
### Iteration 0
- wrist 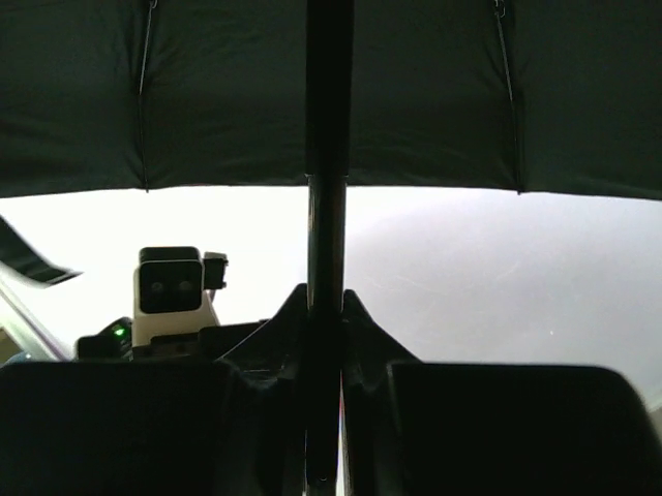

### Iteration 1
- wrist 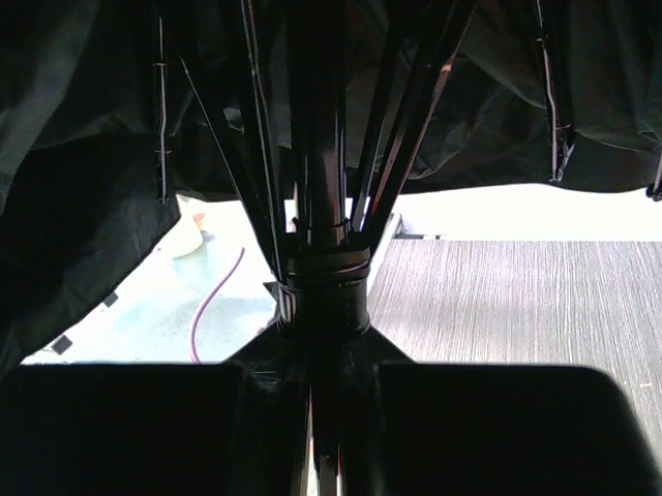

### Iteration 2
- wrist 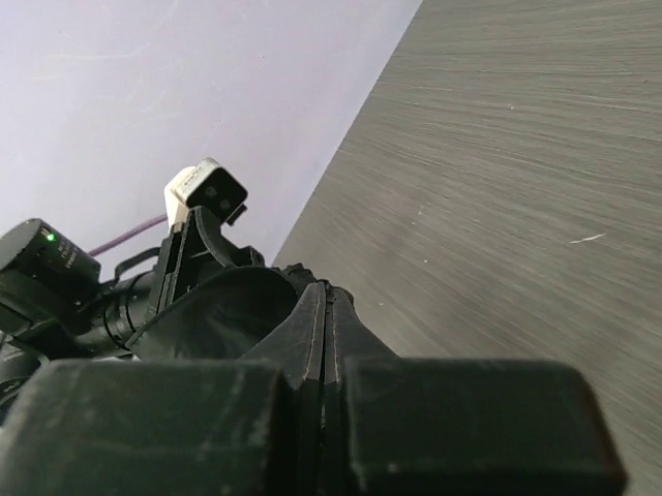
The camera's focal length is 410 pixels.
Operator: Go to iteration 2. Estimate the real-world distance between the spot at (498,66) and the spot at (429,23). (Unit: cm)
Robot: approximately 18.6 cm
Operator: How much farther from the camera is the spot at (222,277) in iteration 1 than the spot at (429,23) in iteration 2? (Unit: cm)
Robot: 16.7 cm
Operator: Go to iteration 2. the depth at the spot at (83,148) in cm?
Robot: approximately 56.7 cm
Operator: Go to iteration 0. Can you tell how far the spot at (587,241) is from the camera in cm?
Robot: approximately 64.6 cm
